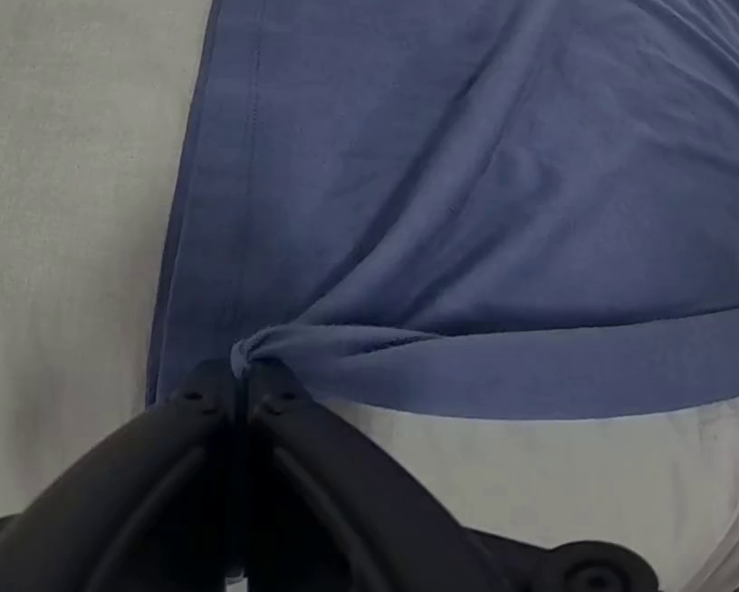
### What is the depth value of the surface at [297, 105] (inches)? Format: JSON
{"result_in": 7.3}

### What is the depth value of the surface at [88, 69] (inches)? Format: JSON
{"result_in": 6.5}

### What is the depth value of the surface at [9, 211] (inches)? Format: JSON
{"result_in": 5.4}

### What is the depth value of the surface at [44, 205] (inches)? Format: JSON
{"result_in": 5.6}

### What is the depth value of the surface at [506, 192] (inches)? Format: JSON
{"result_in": 7.9}

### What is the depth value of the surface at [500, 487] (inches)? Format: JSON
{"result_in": 6.3}

